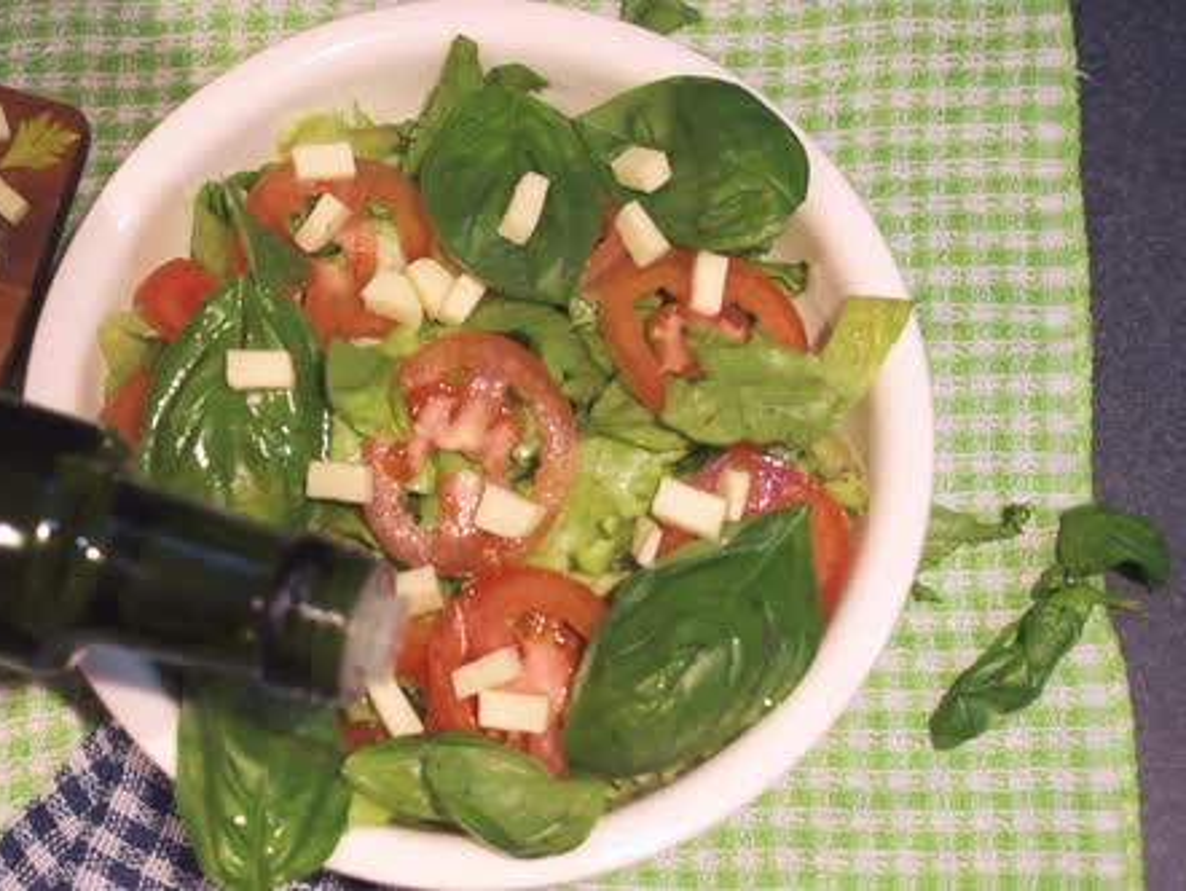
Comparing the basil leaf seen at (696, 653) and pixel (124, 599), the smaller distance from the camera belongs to pixel (124, 599).
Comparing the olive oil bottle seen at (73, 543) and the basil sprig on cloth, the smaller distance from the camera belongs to the olive oil bottle.
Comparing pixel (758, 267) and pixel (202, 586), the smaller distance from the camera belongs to pixel (202, 586).
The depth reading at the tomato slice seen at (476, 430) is 0.648 meters.
